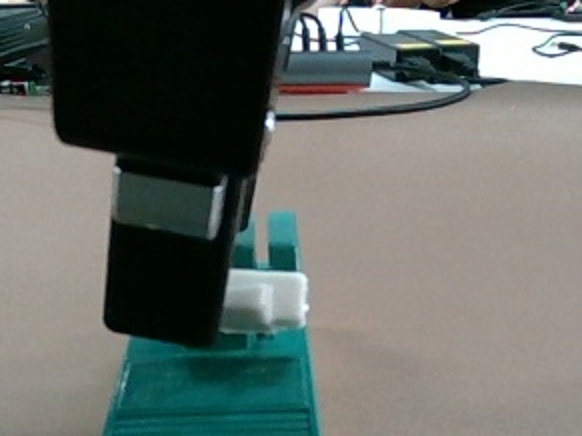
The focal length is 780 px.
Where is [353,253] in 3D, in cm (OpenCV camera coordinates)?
(2.5, 1.4, 31.4)

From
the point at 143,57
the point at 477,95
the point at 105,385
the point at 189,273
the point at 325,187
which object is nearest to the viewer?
the point at 143,57

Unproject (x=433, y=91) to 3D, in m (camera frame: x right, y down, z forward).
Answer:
(0.120, -0.107, 0.665)

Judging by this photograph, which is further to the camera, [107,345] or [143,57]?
[107,345]

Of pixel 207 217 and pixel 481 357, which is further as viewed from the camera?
pixel 481 357

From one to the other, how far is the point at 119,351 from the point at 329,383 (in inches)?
2.64

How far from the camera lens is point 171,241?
0.397 ft

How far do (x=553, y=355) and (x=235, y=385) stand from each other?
116mm

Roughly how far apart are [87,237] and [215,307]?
219 mm

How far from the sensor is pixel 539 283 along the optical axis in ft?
0.933

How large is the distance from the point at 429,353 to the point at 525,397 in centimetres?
3.3

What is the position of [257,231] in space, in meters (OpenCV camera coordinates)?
(-0.010, 0.004, 0.218)

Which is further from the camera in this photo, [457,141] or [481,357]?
[457,141]

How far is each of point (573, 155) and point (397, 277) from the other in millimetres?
212

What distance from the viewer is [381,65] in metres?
0.737

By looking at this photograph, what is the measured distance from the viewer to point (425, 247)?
31.8cm

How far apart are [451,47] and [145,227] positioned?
2.217ft

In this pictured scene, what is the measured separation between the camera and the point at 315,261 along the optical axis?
0.305m

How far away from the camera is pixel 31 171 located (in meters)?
0.429

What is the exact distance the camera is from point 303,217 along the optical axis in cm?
35.4

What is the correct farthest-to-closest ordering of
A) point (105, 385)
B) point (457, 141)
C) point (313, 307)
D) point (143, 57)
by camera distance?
1. point (457, 141)
2. point (313, 307)
3. point (105, 385)
4. point (143, 57)

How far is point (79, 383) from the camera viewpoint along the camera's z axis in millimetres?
220

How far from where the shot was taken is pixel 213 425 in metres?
0.150
